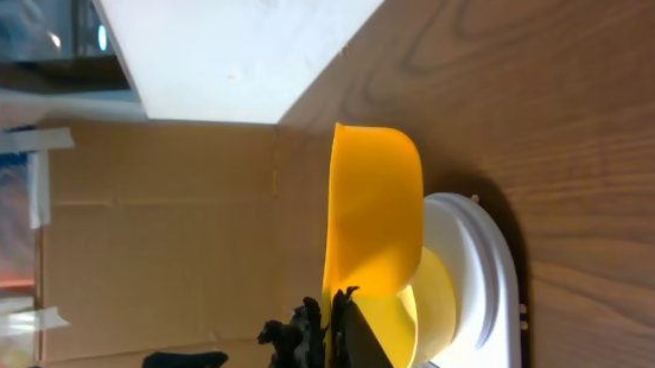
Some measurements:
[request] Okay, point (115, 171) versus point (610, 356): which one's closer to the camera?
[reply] point (610, 356)
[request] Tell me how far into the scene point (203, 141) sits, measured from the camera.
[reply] 1061 millimetres
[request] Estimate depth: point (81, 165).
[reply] 954 millimetres
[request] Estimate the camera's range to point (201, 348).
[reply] 1013 millimetres
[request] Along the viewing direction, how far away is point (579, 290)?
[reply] 253 millimetres
